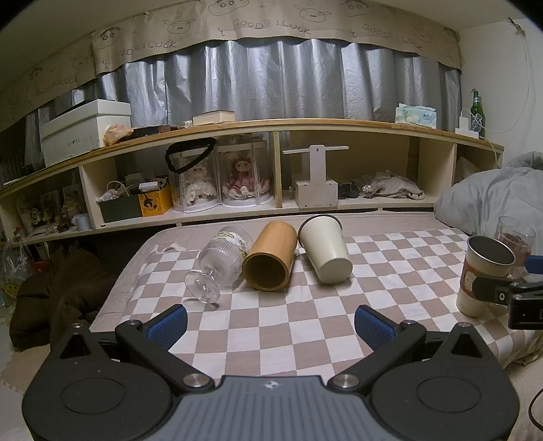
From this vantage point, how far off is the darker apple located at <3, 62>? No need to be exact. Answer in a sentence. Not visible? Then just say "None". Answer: None
distance camera the cream cup located at <328, 249>
No need to be exact. Tell me briefly. Not visible? Then just say "None". Answer: Approximately 0.38 metres.
Point to a long wooden shelf, then give the depth in m. Not visible? Then just say "None". Answer: <272, 163>, 0.82 metres
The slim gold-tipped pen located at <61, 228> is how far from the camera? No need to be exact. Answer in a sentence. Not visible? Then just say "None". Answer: None
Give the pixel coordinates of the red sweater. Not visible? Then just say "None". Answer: None
